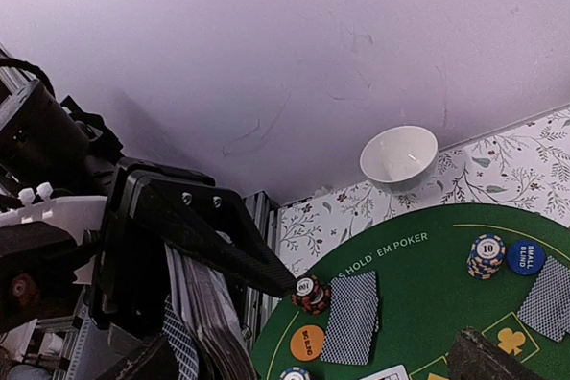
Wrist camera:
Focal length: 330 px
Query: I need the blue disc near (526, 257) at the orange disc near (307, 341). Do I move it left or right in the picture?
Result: left
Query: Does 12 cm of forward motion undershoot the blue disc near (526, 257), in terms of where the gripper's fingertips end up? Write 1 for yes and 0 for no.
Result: 1
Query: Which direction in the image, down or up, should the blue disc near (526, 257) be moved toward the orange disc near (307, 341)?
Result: down
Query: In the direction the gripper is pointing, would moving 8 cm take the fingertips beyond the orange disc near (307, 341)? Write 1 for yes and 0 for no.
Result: 0
